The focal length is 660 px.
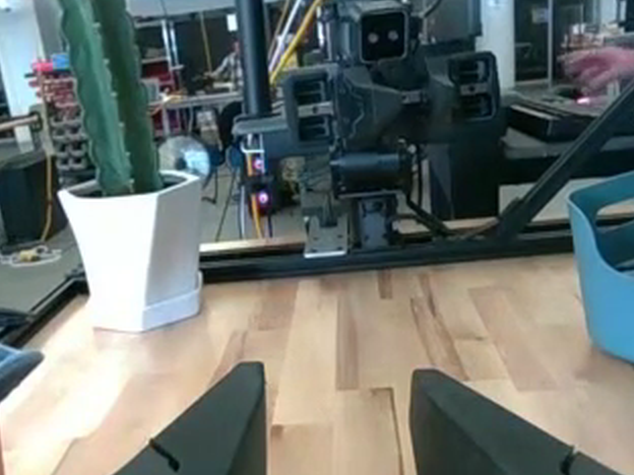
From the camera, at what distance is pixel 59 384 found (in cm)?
63.0

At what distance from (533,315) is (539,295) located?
6.5cm

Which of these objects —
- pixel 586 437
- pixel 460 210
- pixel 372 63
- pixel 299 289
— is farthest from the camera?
pixel 460 210

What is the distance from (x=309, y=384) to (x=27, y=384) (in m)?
0.291

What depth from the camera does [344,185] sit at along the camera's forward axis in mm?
790

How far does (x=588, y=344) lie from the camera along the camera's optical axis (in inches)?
23.82

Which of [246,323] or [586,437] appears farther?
[246,323]

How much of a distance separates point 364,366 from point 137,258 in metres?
0.290

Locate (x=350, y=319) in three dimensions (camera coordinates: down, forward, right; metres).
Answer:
(0.090, 0.716, 0.036)

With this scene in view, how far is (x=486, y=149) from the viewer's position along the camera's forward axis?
1.309m

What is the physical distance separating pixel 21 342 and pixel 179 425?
751mm

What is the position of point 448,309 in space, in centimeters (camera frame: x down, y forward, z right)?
(8.0, 72.3, 14.2)

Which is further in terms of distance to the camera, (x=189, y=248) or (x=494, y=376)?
(x=189, y=248)

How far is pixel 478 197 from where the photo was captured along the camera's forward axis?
130.0 centimetres

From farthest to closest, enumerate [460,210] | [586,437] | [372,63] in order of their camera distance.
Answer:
[460,210] → [372,63] → [586,437]

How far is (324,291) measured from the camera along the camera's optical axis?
0.820 m

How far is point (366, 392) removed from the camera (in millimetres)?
548

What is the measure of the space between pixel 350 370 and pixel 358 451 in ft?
0.448

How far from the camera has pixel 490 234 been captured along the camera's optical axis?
89.7 cm

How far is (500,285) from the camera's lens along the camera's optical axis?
78.2 centimetres

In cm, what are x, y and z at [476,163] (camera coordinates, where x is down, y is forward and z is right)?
(-14.1, 130.2, 30.7)

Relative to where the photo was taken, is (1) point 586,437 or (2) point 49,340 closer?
(1) point 586,437

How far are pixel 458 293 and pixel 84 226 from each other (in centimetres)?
43.4
